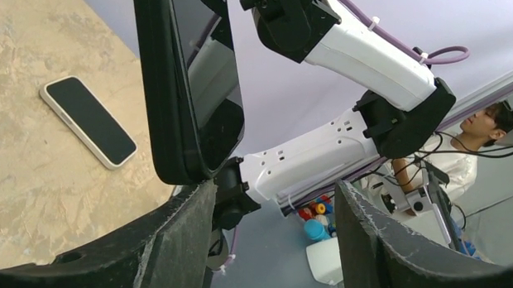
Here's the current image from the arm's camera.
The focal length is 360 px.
[request] Figure out the length of the phone seen at (69, 97).
[reply] Roughly 6.0 inches at its longest.
[request] Estimate how far from the lens the phone seen at (69, 97) is.
[reply] Somewhere near 20.1 inches.
